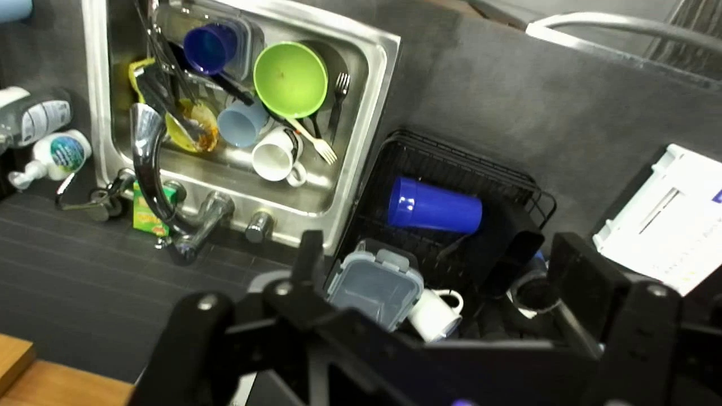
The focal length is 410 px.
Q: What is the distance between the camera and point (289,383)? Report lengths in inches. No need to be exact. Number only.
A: 4
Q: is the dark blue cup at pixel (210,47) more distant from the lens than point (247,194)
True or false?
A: false
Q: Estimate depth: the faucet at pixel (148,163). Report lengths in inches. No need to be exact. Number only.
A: 29
